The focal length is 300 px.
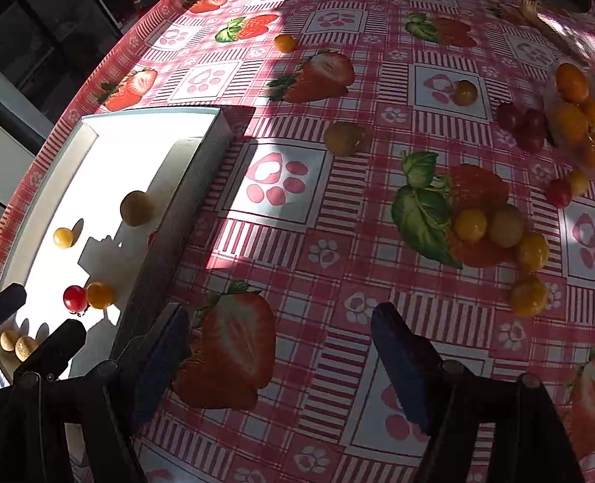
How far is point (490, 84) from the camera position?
0.205 metres

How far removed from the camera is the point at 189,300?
0.186m

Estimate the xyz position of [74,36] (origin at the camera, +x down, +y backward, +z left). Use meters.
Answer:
(-1.259, -1.102, 1.354)

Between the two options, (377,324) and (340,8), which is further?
(340,8)

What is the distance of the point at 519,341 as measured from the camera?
0.436 feet

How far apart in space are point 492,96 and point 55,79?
2005mm

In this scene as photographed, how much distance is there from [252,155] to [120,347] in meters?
0.167

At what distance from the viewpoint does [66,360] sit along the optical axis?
106 millimetres

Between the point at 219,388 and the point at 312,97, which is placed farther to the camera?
the point at 312,97

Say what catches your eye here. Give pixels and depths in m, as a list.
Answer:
- table (334, 249): 0.180 m

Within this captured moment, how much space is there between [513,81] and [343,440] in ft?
1.078

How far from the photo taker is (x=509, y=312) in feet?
0.462

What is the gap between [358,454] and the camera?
130mm

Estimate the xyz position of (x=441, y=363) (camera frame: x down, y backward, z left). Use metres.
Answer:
(0.037, -0.077, -0.044)

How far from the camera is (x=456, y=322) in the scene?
14.8 centimetres

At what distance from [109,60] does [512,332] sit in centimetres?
50.4

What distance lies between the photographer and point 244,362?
164mm

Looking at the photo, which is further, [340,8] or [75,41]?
[75,41]
